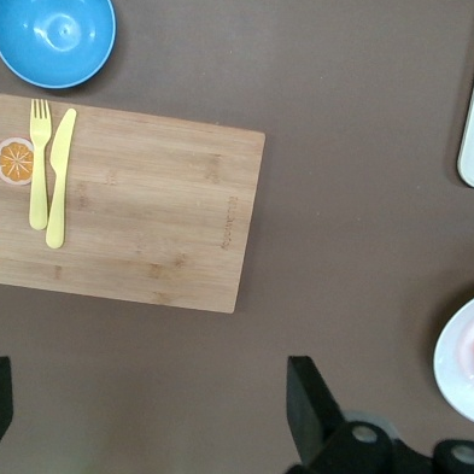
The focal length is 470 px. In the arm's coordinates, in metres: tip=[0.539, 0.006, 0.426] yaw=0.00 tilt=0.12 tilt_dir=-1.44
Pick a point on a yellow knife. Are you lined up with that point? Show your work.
Yellow knife: at (59, 154)
Where the gripper would land: (165, 168)
Offset right in the picture ≈ -0.127 m
Offset up in the picture ≈ 0.021 m
Picture right, in the arm's axes = (cos(yaw), sin(yaw)) = (cos(0.00), sin(0.00)) = (1.000, 0.000)
Picture up, in the arm's axes = (-sin(yaw), cos(yaw)) = (0.000, 1.000)
Move = offset right × picture right + offset up × picture up = -0.127 × (1.000, 0.000) + 0.021 × (0.000, 1.000) = (-0.127, 0.021) m
Target = tip + move = (0.539, 0.006) + (-0.127, 0.021) = (0.412, 0.027) m
Distance to move = √((-0.127)² + 0.021²) = 0.129 m
Lined up (within 0.02 m)? 0.129 ≥ 0.02, so no
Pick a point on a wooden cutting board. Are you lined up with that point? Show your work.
Wooden cutting board: at (161, 189)
Where the gripper would land: (165, 168)
Offset right in the picture ≈ -0.006 m
Offset up in the picture ≈ -0.027 m
Picture right, in the arm's axes = (cos(yaw), sin(yaw)) = (cos(0.00), sin(0.00)) = (1.000, 0.000)
Picture up, in the arm's axes = (-sin(yaw), cos(yaw)) = (0.000, 1.000)
Move = offset right × picture right + offset up × picture up = -0.006 × (1.000, 0.000) + (-0.027) × (0.000, 1.000) = (-0.006, -0.027) m
Target = tip + move = (0.539, 0.006) + (-0.006, -0.027) = (0.533, -0.021) m
Distance to move = √((-0.006)² + (-0.027)²) = 0.028 m
Lined up (within 0.02 m)? 0.028 ≥ 0.02, so no
